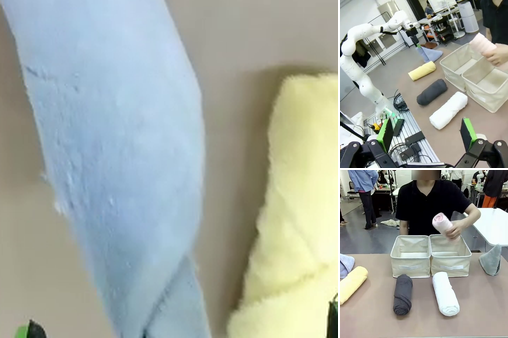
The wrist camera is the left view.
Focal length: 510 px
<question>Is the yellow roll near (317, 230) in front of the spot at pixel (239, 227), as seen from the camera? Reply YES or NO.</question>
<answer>YES</answer>
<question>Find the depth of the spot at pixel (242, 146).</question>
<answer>around 35.2cm</answer>
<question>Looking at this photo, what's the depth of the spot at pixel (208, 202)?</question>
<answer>around 35.7cm</answer>
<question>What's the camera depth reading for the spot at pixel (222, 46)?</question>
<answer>around 32.3cm</answer>
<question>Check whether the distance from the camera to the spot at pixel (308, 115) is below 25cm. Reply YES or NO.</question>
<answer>NO</answer>
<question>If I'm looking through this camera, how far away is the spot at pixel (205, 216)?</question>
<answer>around 36.0cm</answer>
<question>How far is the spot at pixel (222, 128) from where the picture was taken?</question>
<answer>around 34.2cm</answer>
